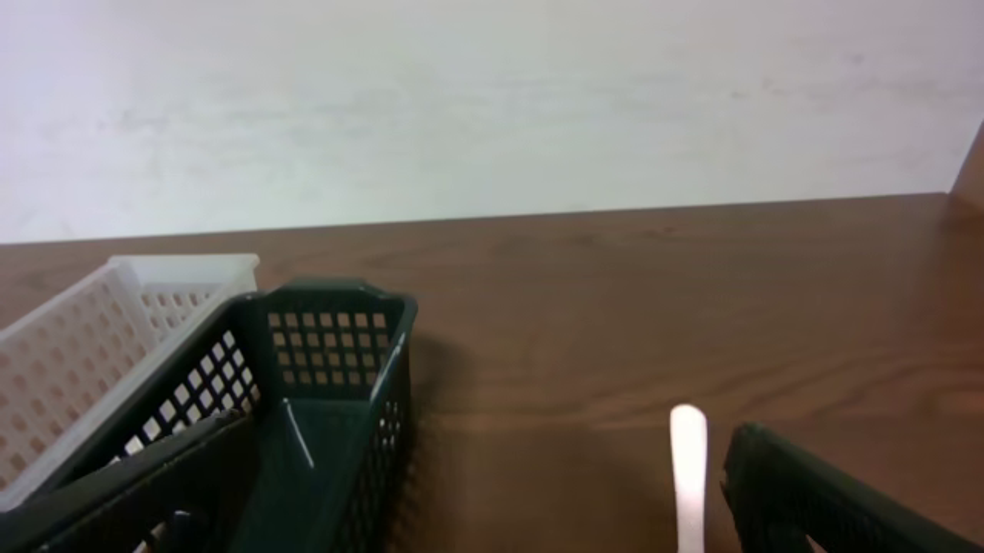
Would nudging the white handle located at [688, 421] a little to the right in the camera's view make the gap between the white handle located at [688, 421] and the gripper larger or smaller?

larger

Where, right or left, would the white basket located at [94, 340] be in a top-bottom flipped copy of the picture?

left

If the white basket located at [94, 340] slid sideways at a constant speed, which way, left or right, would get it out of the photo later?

right

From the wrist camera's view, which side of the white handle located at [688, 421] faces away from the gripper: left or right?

right

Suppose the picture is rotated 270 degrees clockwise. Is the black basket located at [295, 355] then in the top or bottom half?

bottom

